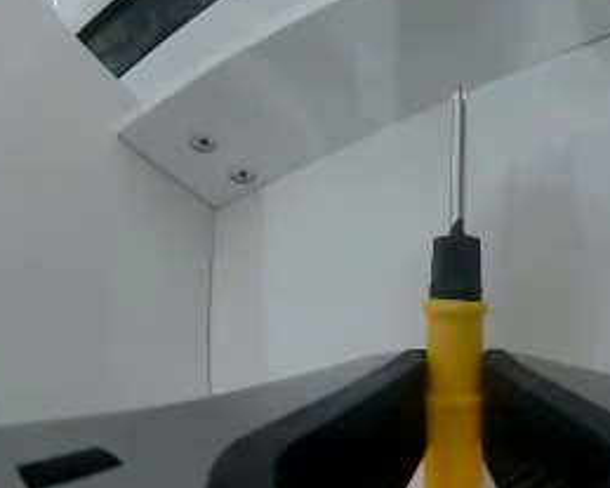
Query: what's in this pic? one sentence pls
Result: A black gripper holds a yellow-handled tool that looks like a screwdriver, pointing up in front of white panels with two screws.
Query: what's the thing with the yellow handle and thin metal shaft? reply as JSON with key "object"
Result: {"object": "screwdriver"}
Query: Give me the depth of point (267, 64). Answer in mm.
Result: 159
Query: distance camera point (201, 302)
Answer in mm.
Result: 219
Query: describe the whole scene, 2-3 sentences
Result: White panels meet at a corner, and a white overhanging piece above has two cross-head screws in its underside. In the foreground, black gripper fingers hold an upright tool with a yellow handle, a black collar and a thin metal shaft. A dark rectangular area shows at the top left.
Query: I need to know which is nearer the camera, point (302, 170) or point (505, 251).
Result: point (505, 251)
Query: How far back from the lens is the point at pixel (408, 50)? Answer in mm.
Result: 146
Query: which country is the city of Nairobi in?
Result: Kenya
